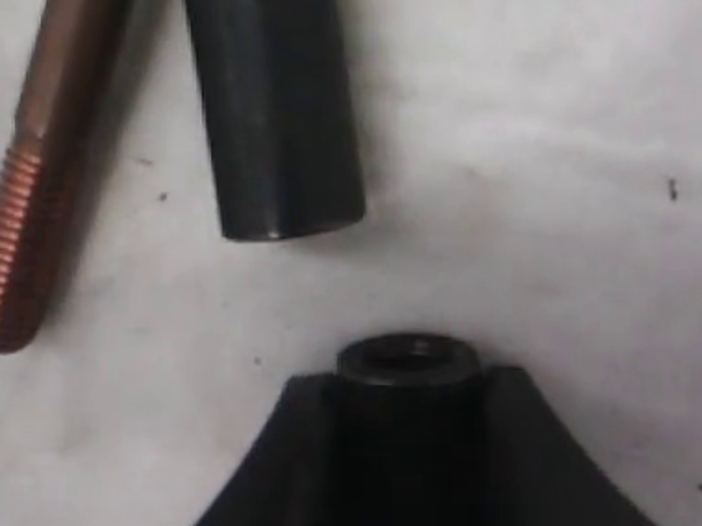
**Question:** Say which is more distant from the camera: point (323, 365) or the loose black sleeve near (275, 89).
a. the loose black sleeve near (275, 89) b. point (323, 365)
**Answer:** b

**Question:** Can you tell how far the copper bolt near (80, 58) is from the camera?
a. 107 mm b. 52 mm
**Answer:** a

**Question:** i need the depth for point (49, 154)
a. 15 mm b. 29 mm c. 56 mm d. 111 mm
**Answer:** d

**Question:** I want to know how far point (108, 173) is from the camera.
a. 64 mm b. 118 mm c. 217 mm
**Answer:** b

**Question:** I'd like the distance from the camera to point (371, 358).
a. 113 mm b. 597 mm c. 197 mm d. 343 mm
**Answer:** a

